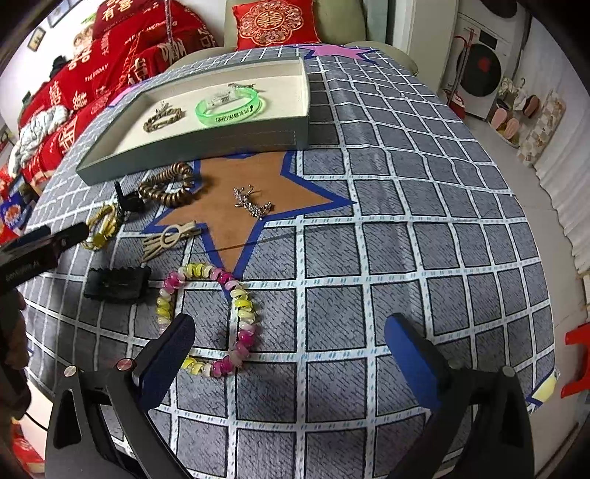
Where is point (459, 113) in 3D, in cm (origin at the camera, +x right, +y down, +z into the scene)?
(112.5, -91.3, 96.3)

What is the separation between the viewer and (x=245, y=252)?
14.5 cm

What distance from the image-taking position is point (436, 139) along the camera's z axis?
0.637 ft

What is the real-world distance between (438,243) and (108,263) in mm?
262

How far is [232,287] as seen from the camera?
13.3cm

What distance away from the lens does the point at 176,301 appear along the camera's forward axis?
0.437 ft

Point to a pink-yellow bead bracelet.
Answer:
(218,313)

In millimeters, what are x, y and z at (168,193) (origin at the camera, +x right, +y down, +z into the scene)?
(-98, -47, 163)

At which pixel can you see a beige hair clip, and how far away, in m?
[166,239], 0.152 m

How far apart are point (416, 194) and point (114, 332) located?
25.6cm

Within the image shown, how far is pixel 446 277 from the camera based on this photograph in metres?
0.125

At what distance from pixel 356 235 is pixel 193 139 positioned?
0.157m

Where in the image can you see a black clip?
(118, 283)

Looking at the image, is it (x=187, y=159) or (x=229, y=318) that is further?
(x=187, y=159)

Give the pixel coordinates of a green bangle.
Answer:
(230, 104)

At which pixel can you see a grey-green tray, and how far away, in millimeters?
(192, 147), 177 millimeters

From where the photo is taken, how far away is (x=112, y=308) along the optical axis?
0.432 feet

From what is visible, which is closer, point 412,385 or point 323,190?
point 412,385

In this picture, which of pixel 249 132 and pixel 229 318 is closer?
pixel 229 318

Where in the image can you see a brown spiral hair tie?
[169, 184]

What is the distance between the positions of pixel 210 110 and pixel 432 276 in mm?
292

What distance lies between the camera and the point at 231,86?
257mm

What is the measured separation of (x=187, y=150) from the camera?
179 millimetres
